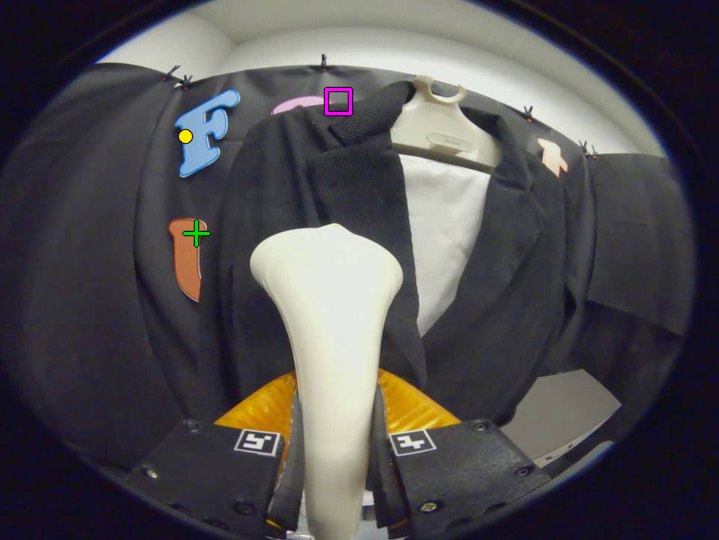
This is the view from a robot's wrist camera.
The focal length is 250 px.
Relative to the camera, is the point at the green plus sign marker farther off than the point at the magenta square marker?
Yes.
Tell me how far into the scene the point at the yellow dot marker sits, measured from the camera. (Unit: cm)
49.6 centimeters.
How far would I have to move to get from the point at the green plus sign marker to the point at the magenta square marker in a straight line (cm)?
56.0 centimeters.
